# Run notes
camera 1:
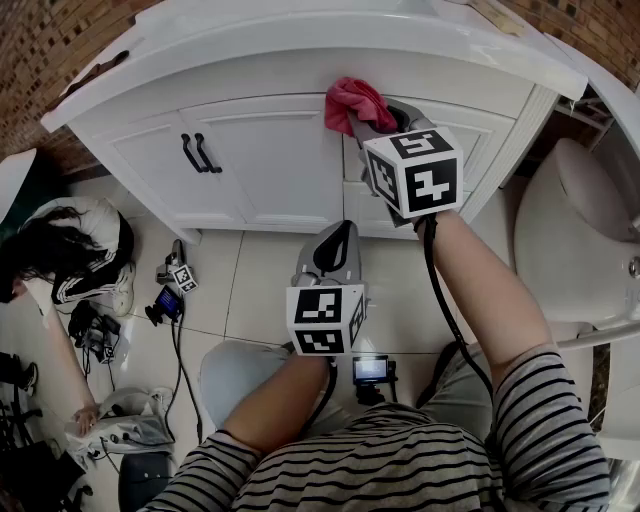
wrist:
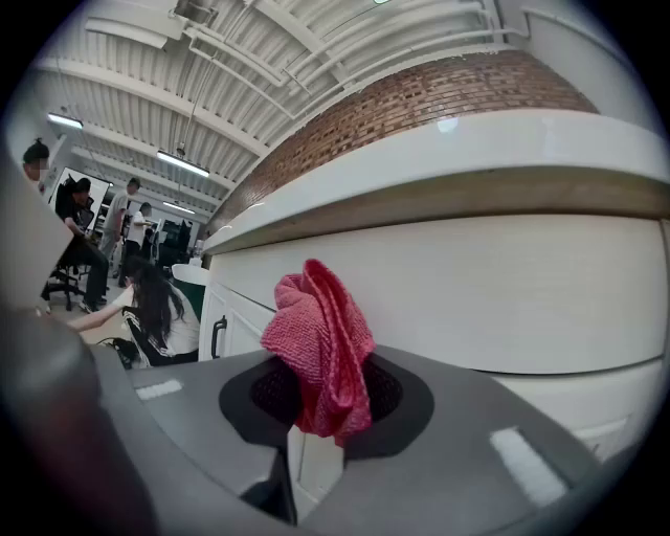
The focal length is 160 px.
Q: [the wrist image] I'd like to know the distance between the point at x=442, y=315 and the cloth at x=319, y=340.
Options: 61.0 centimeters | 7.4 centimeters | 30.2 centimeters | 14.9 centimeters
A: 7.4 centimeters
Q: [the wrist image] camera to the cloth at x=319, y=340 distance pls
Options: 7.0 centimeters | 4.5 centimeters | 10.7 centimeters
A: 7.0 centimeters
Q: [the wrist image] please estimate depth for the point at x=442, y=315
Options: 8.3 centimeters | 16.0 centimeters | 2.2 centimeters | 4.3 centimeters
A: 8.3 centimeters
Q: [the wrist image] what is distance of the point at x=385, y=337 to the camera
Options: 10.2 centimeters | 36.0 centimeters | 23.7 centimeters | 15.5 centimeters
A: 10.2 centimeters
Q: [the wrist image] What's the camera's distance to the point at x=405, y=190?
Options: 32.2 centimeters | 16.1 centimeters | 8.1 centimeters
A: 8.1 centimeters
